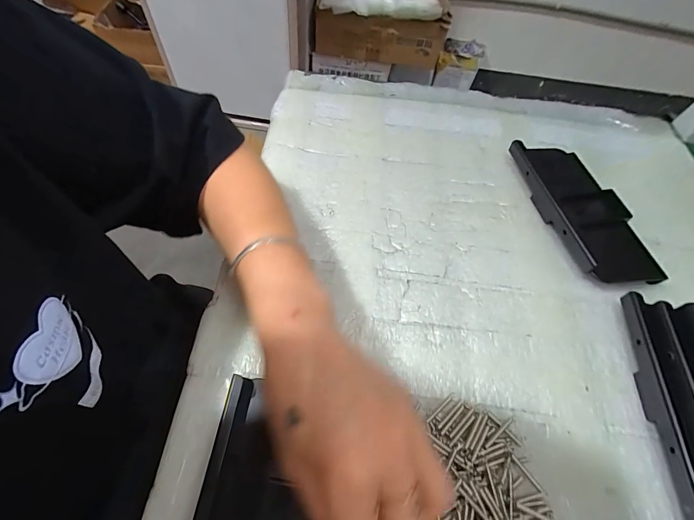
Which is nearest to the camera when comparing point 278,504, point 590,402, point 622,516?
point 278,504

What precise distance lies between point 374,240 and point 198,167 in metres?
0.179

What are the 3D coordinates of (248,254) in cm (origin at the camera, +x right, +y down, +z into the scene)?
(-6.2, -0.4, 20.9)

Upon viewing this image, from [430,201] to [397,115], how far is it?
145mm

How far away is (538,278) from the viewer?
340mm

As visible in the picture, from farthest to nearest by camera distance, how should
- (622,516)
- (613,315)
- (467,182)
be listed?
(467,182) → (613,315) → (622,516)

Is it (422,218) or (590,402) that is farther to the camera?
(422,218)

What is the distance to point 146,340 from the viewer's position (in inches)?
12.98

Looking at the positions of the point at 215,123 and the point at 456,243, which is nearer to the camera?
the point at 215,123

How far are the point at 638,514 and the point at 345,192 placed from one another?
34.7 cm

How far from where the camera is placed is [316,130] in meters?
0.420

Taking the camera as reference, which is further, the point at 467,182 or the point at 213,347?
the point at 467,182

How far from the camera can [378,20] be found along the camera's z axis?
1.256m

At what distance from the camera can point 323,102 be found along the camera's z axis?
44.0 cm

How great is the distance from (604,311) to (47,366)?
43.6cm

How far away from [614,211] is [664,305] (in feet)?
0.372

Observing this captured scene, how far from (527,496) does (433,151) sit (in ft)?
1.125

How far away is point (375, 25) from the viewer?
1.284 meters

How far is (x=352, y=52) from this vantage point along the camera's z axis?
1.492 meters

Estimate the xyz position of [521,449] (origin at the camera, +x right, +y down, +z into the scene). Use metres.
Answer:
(0.130, 0.141, 0.264)

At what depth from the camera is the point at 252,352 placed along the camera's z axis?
279 mm

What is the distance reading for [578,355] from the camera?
12.15 inches

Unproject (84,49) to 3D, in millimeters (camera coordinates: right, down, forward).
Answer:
(-156, -126, 188)
